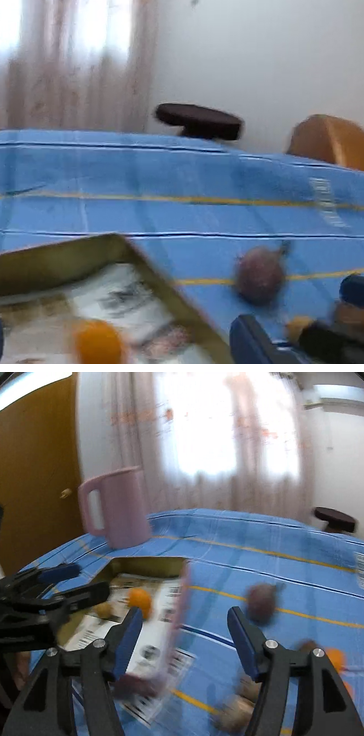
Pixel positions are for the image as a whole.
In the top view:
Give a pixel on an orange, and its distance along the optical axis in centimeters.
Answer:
[100,351], 16.1 centimeters

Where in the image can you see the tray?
[37,264]

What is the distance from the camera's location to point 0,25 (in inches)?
41.67

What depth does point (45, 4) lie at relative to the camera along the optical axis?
1163 millimetres

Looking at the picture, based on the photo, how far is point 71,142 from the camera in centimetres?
42.6

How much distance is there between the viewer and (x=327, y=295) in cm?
30.6

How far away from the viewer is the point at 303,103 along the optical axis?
2.46 metres

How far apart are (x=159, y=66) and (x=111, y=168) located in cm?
236.3

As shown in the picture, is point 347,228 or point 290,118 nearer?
point 347,228

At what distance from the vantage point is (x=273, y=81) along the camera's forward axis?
246.3 cm

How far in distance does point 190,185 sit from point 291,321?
24.5cm

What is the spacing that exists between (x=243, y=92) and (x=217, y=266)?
7.899 ft

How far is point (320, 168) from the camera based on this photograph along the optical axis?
54.5 centimetres

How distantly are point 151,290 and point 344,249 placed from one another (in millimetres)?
294

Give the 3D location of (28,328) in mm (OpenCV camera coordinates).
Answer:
(-103, 100, 195)

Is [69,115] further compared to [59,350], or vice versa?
[69,115]

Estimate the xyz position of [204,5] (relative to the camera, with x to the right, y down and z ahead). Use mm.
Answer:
(231, -1392, 2391)

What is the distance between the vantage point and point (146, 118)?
8.638 ft

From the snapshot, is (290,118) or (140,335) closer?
(140,335)
